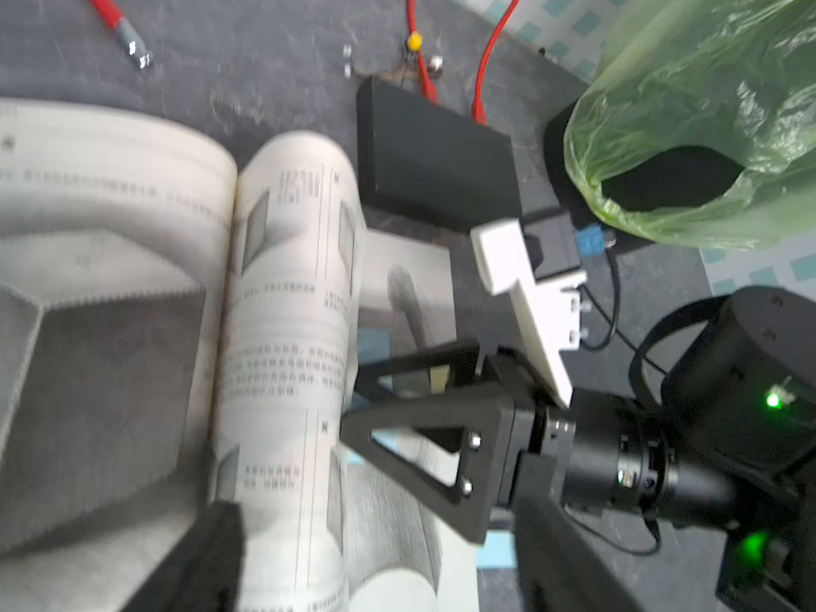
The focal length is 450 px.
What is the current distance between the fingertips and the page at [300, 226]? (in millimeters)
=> 141 mm
